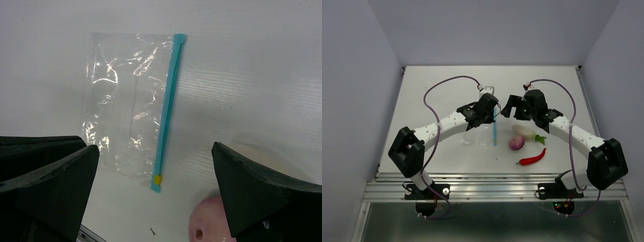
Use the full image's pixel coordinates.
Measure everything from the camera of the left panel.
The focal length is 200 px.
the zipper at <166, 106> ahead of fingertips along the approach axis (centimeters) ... 11.9
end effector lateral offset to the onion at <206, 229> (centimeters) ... 5.2 right
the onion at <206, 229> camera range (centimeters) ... 20.6
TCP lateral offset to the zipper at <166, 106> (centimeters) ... 1.2 right
